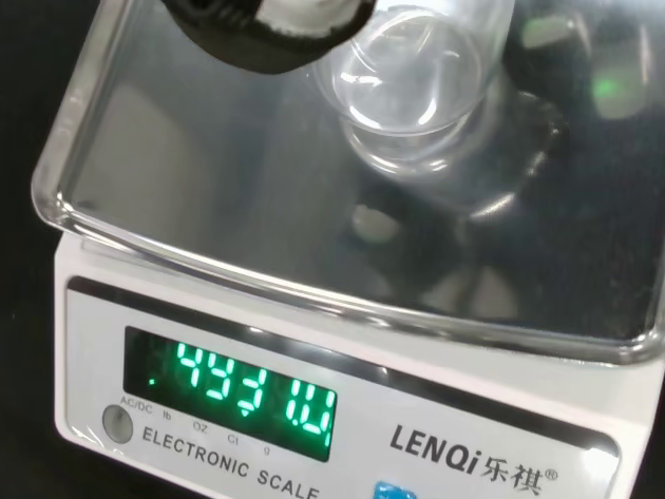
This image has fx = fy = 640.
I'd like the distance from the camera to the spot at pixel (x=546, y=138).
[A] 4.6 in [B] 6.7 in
B
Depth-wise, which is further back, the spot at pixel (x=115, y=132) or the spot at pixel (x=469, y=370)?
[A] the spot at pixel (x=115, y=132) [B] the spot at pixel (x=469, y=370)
A
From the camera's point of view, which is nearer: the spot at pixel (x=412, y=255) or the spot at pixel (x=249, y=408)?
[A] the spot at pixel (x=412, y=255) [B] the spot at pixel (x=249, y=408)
A
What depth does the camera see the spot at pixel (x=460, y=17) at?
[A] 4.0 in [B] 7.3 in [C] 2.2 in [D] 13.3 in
B
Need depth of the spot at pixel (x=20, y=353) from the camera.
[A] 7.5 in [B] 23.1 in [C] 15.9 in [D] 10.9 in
D
